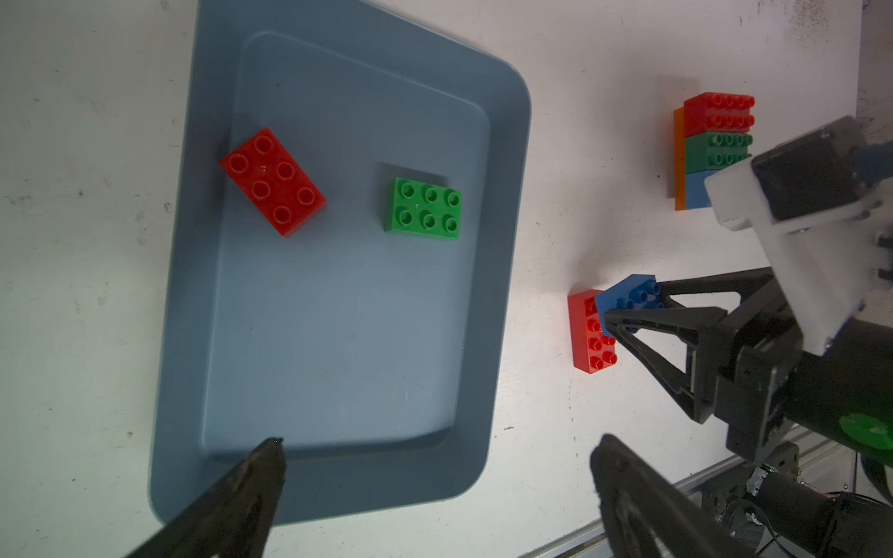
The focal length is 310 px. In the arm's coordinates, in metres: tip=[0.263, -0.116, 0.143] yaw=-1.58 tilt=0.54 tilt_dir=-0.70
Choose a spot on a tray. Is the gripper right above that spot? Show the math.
Tray: at (338, 338)
Spot straight below the gripper: (372, 339)
Offset right in the picture ≈ -0.023 m
Offset up in the picture ≈ 0.003 m
Picture right, in the arm's axes = (cos(yaw), sin(yaw)) = (cos(-1.58), sin(-1.58)) = (-0.009, -1.000)
Picture up, in the arm's axes = (-sin(yaw), cos(yaw)) = (1.000, -0.009)
Move = offset right × picture right + offset up × picture up = -0.023 × (-0.009, -1.000) + 0.003 × (1.000, -0.009) = (0.003, 0.023) m
Target = tip + move = (0.263, -0.116) + (0.003, 0.023) = (0.266, -0.093) m
Distance to move = √(0.003² + 0.023²) = 0.023 m
Lined up (within 0.02 m)? 0.023 ≥ 0.02, so no
